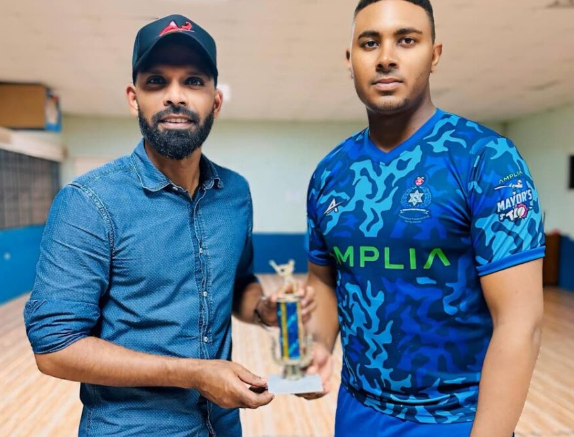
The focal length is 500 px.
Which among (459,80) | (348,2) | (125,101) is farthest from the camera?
(125,101)

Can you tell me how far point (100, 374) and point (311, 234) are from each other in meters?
0.62

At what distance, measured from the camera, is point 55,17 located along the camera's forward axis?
4.17 meters

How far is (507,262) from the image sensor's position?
957mm

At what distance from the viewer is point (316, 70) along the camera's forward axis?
5815 millimetres

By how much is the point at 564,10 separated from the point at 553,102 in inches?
165

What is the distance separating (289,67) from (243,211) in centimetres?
463

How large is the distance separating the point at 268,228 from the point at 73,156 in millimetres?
3793

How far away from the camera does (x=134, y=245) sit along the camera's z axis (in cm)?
112

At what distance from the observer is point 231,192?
4.48 feet

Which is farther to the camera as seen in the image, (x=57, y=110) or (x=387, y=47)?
(x=57, y=110)

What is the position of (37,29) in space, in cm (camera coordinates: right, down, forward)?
(-222, -168, 445)

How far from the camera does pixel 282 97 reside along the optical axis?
735cm

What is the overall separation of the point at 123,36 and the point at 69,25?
0.47 meters

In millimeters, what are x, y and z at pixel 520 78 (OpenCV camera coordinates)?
(2927, -1753, 6291)

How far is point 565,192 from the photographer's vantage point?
826 centimetres

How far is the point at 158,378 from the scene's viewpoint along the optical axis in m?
1.04

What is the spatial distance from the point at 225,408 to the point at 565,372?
12.9 ft

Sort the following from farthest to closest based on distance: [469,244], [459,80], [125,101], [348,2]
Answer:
[125,101] → [459,80] → [348,2] → [469,244]

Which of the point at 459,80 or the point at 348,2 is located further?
the point at 459,80

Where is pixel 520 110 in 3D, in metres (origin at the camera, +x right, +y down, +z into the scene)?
(3.99, -1.85, 8.57)

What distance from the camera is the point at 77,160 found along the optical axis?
29.6 feet

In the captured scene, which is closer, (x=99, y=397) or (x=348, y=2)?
(x=99, y=397)
